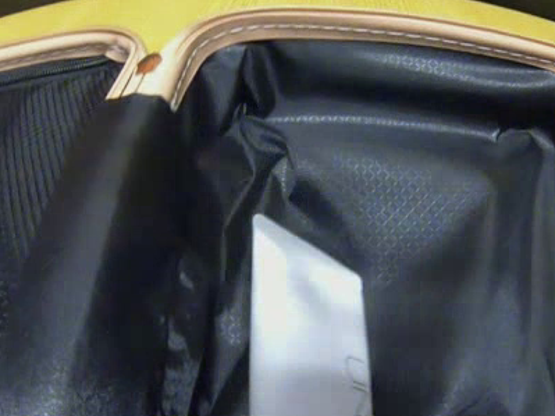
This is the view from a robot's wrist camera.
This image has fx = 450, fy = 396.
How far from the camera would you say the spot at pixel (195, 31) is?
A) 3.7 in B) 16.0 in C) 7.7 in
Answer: C) 7.7 in
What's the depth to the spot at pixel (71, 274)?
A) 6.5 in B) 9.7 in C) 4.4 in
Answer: C) 4.4 in
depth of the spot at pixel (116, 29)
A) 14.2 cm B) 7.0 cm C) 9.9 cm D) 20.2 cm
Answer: D) 20.2 cm
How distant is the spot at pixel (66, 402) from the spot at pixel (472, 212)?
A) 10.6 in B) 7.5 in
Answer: B) 7.5 in
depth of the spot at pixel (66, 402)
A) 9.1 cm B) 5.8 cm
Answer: A) 9.1 cm
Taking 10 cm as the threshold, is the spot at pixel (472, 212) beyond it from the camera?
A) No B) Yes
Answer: B) Yes
